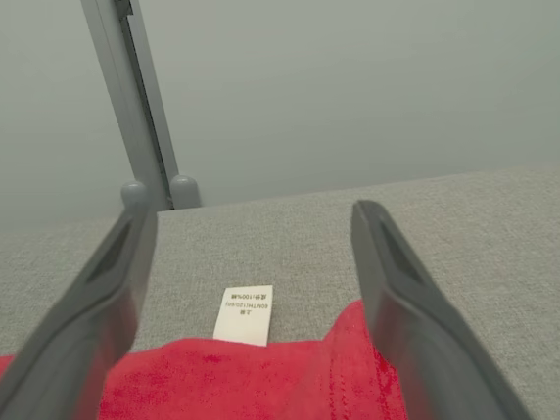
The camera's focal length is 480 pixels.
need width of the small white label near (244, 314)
2.5 centimetres
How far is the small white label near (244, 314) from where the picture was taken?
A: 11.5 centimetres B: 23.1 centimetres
B
